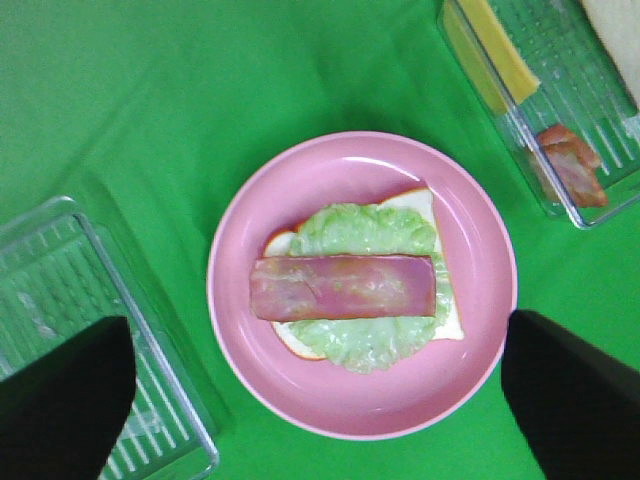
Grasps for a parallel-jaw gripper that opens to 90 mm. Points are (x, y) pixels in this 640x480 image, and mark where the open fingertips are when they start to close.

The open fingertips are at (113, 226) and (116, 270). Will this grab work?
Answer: No

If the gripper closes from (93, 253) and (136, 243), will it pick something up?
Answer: Yes

